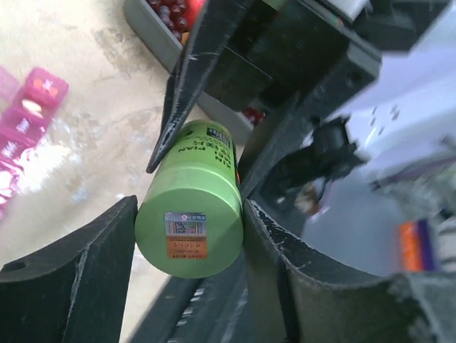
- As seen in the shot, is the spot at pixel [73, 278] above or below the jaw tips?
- Below.
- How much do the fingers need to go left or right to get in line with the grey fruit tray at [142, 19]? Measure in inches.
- 3 in to the left.
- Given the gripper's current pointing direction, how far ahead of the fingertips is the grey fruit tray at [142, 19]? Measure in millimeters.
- Approx. 360 mm.
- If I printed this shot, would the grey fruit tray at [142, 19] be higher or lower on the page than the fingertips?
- Higher.
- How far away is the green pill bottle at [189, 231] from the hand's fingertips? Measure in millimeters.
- Approx. 18 mm.
